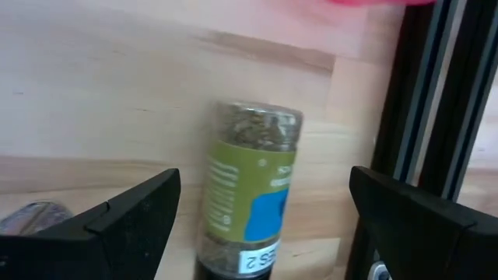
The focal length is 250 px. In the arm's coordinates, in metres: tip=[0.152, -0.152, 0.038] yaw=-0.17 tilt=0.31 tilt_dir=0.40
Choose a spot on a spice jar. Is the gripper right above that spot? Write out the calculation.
Spice jar: at (249, 187)
Spot straight below the gripper: (264, 173)
Error right in the picture ≈ -0.007 m
Error up in the picture ≈ -0.006 m
Picture right, in the arm's axes = (cos(yaw), sin(yaw)) = (cos(-0.17), sin(-0.17)) = (0.986, -0.169)
Picture up, in the arm's axes = (-sin(yaw), cos(yaw)) = (0.169, 0.986)
Move = error right × picture right + error up × picture up = -0.007 × (0.986, -0.169) + (-0.006) × (0.169, 0.986) = (-0.008, -0.005) m
Goal = tip + move = (0.152, -0.152) + (-0.008, -0.005) = (0.144, -0.157) m
Length of the move = √((-0.008)² + (-0.005)²) = 0.009 m
Lined up (within 0.02 m)? 0.009 < 0.02, so yes
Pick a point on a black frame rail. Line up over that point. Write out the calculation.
Black frame rail: at (420, 117)
Spot straight below the gripper: (264, 173)
Error right in the picture ≈ 0.121 m
Error up in the picture ≈ 0.021 m
Picture right, in the arm's axes = (cos(yaw), sin(yaw)) = (cos(-0.17), sin(-0.17)) = (0.986, -0.169)
Picture up, in the arm's axes = (-sin(yaw), cos(yaw)) = (0.169, 0.986)
Move = error right × picture right + error up × picture up = 0.121 × (0.986, -0.169) + 0.021 × (0.169, 0.986) = (0.123, 0.000) m
Goal = tip + move = (0.152, -0.152) + (0.123, 0.000) = (0.275, -0.152) m
Length of the move = √(0.123² + 0.000²) = 0.123 m
Lined up before moving (within 0.02 m)? 0.123 ≥ 0.02, so no
